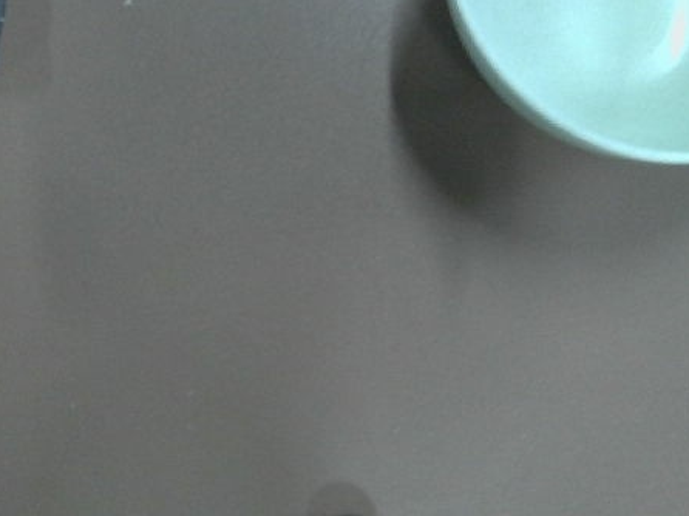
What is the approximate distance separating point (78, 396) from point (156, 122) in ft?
0.32

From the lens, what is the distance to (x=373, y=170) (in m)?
0.25

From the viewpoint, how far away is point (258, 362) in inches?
9.73

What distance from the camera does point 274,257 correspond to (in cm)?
24.8

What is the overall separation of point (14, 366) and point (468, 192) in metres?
0.17

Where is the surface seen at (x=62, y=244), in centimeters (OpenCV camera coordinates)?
(-9.7, -0.5, 24.5)

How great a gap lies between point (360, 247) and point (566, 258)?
72mm

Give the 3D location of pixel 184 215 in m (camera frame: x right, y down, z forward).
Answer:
(-0.055, -0.015, 0.246)

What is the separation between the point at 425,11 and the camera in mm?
249

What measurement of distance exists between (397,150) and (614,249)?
8.4 cm

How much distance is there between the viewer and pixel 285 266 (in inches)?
9.76

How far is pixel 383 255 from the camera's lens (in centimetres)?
24.9

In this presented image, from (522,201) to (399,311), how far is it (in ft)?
0.19

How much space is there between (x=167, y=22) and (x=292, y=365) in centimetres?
12.7

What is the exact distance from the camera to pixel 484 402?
250mm

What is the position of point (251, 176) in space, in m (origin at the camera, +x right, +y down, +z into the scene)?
(-0.032, -0.028, 0.247)

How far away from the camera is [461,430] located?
0.25 m

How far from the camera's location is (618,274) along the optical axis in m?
0.25
